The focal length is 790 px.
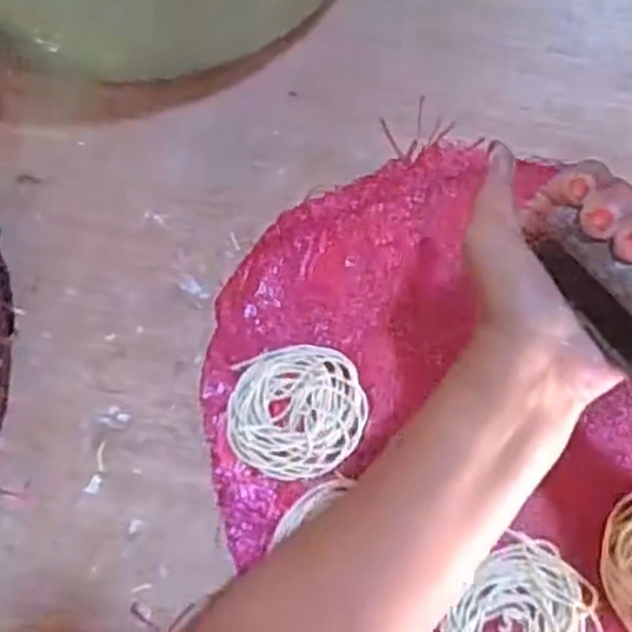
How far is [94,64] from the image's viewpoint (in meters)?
0.53

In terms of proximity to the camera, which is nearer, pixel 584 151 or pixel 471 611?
pixel 471 611

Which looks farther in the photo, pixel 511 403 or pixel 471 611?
pixel 471 611

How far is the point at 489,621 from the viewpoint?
1.427 feet

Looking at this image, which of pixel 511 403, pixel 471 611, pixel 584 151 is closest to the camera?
pixel 511 403

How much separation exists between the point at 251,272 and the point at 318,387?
0.09 m

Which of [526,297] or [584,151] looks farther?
[584,151]

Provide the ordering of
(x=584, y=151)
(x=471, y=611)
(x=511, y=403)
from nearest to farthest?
1. (x=511, y=403)
2. (x=471, y=611)
3. (x=584, y=151)

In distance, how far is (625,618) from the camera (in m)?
0.43

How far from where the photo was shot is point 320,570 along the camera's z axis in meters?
0.34

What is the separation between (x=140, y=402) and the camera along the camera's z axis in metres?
0.49

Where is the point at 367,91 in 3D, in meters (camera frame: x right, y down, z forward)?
(0.039, -0.167, 0.567)

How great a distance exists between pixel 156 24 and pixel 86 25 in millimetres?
48

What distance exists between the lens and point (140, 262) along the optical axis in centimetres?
51.9

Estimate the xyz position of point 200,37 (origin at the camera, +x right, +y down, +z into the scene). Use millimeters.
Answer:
(-82, -200, 549)

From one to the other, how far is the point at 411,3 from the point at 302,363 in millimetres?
323

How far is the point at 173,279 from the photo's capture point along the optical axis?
1.687ft

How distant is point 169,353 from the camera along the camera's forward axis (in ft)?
1.62

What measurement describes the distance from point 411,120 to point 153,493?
296mm

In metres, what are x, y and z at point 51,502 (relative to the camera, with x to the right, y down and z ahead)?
(-0.144, 0.099, 0.471)

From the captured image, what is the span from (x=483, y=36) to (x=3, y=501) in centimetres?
46.0

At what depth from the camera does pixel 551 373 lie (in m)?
0.34

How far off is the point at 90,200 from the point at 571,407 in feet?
1.13
